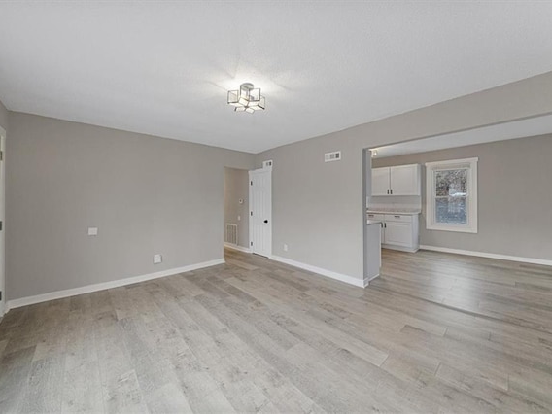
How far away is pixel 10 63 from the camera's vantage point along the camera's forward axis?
1.97 m

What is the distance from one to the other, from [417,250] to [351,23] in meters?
6.04

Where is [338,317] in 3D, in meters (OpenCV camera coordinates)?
(0.73, 1.30, 2.80)

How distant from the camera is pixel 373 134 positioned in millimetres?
3594

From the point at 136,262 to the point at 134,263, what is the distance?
3cm

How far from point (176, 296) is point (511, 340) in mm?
3822

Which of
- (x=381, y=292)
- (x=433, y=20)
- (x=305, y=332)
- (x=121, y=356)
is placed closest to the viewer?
(x=433, y=20)

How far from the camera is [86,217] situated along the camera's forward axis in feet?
11.5

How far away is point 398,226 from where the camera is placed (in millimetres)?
6280

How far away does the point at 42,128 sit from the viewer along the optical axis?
3.16m

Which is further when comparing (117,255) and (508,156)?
(508,156)

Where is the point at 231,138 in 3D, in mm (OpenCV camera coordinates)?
(-850, -1299, 4467)

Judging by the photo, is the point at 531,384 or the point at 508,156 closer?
the point at 531,384

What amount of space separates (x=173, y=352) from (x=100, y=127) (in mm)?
3474

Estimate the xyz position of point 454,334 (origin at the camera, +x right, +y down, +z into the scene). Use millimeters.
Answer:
(1792, 1290, 2436)

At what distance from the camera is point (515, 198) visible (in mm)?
5139

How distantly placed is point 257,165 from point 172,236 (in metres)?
2.59

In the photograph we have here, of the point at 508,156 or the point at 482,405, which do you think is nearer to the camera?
the point at 482,405

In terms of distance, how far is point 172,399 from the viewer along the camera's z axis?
1611 millimetres

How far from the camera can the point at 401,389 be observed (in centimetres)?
173

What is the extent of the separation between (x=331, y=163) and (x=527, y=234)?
14.7 feet

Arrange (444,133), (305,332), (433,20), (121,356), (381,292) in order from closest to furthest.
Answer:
(433,20) → (121,356) → (305,332) → (444,133) → (381,292)

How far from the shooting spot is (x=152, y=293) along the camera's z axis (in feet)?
11.3
